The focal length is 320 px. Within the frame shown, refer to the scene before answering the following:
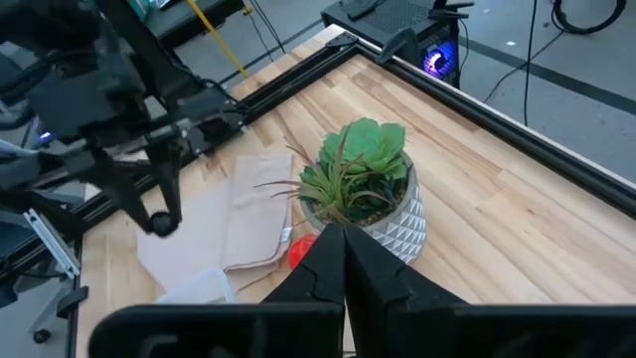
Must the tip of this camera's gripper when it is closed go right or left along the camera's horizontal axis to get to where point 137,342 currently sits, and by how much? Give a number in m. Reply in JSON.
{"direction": "left", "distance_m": 0.031}

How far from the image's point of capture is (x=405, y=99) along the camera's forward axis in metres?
0.591

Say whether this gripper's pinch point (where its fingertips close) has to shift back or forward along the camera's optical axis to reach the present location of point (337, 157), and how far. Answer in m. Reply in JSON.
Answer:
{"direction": "forward", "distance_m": 0.207}

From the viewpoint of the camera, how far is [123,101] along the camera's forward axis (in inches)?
9.51

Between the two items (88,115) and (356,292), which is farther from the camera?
(88,115)

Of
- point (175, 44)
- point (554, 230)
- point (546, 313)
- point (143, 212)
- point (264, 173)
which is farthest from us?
point (175, 44)

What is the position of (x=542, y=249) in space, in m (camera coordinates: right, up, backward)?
(0.258, -0.075, -0.365)

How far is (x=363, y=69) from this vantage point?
0.692 meters

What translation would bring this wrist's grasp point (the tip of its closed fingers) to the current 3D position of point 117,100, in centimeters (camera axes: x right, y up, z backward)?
(-15.5, 7.9, -12.7)

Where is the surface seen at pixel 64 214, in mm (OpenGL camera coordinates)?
(-508, -63, -650)

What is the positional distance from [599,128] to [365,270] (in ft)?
5.815

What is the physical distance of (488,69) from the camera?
179.7 centimetres

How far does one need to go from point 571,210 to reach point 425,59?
2.763 ft

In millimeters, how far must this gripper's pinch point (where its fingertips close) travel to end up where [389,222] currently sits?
217

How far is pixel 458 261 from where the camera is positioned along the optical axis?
38.9 cm

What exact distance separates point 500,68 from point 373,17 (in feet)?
3.296

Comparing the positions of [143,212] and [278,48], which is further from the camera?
[278,48]

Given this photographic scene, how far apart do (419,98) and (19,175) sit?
1.809 feet

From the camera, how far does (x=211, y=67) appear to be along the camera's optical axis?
270.1 centimetres

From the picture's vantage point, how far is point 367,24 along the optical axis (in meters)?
1.161

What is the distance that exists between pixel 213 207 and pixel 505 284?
0.461 metres

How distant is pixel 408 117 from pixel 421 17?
26.88 inches

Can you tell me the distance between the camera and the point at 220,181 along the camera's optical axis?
0.627 meters

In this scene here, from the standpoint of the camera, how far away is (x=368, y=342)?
75 millimetres

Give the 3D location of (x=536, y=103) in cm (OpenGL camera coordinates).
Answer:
(106.5, 38.1, -154.8)

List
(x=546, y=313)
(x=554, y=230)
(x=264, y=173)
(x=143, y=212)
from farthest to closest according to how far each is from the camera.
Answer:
(x=264, y=173), (x=554, y=230), (x=143, y=212), (x=546, y=313)

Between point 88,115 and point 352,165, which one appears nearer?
point 88,115
